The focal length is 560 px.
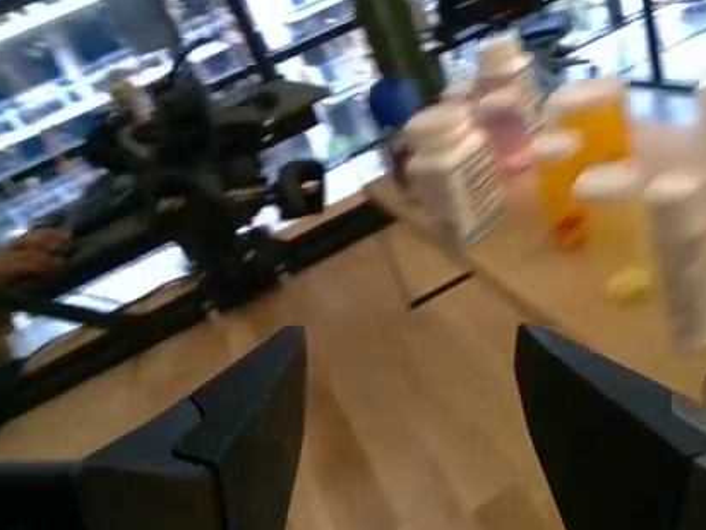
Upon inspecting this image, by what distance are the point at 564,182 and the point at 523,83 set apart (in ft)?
0.68

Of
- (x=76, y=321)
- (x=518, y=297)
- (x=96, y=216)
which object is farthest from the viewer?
(x=96, y=216)

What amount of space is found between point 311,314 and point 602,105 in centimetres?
42.0

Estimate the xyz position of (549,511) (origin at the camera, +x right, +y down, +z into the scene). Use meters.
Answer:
(0.123, 0.155, 0.347)

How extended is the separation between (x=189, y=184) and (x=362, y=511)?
33.4cm

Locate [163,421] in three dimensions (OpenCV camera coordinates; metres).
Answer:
(-0.023, 0.019, 0.069)

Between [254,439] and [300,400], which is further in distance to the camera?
[300,400]

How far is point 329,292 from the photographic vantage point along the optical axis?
68.6 centimetres

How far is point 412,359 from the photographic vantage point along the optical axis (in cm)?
52.3

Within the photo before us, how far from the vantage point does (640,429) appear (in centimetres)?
6.6

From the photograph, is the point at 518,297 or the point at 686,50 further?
the point at 686,50

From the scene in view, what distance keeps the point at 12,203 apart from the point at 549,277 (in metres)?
3.50

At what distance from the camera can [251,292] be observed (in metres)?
0.77

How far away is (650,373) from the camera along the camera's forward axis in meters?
0.22

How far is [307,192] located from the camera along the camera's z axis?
59.6 centimetres

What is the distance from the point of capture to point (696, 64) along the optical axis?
2.81m

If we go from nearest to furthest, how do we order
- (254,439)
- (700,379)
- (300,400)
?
(254,439) → (300,400) → (700,379)

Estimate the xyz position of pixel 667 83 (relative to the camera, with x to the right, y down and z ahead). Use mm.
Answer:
(1665, -960, 2857)

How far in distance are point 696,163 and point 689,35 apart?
11.870 ft

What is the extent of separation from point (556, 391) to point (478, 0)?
112.50 inches

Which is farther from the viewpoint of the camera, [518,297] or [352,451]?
[352,451]

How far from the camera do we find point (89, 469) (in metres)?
0.04

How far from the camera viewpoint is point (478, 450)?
406 millimetres
